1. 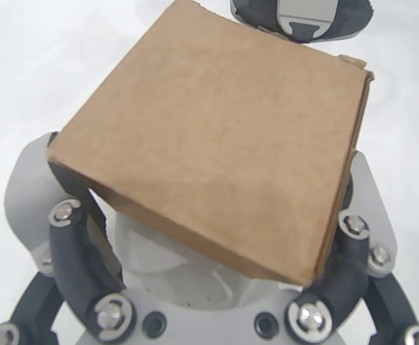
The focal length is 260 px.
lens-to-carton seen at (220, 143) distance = 3.2 inches
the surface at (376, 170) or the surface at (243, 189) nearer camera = The surface at (243, 189)
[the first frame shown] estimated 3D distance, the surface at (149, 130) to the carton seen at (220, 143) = 0.9 inches
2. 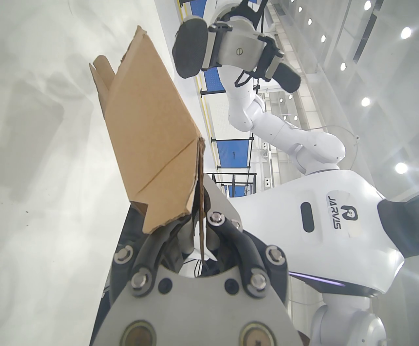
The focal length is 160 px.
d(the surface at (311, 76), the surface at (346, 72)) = 50.5 inches
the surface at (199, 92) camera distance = 130.6 inches
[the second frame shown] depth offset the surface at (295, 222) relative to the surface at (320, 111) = -161.2 inches
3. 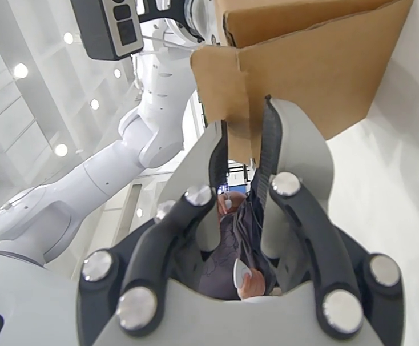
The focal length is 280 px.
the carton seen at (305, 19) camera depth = 3.8 inches
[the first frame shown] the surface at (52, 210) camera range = 3.1 inches
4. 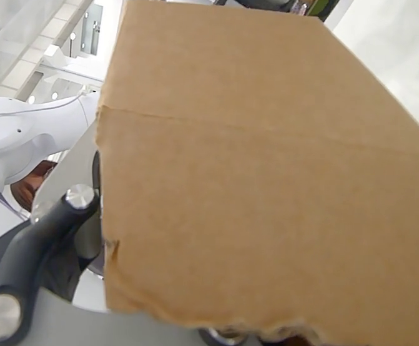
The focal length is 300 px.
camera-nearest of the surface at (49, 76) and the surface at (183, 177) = The surface at (183, 177)
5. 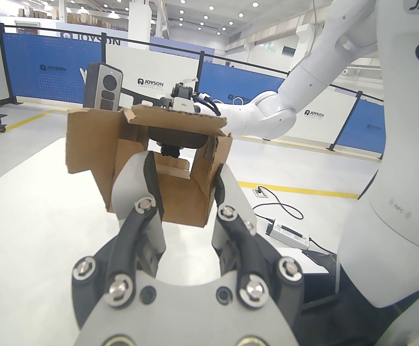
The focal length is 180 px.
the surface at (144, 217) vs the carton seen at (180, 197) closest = The surface at (144, 217)
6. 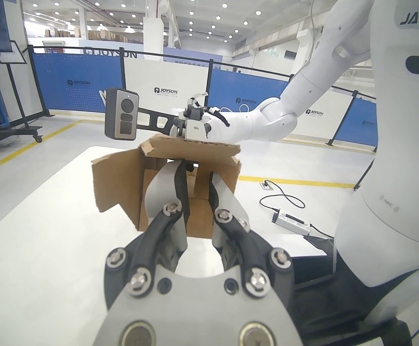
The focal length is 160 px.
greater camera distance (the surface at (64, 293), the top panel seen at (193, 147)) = The surface at (64, 293)
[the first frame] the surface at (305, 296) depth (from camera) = 2.5 inches
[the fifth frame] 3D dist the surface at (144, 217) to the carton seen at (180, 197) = 2.4 inches
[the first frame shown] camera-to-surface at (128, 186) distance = 3.0 inches
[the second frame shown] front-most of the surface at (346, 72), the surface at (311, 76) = The surface at (346, 72)
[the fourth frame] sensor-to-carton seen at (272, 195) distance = 2.5 inches
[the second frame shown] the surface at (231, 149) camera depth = 168.2 inches
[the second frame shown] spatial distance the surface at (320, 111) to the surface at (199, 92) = 148.3 inches
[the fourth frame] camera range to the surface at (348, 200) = 2.6 inches
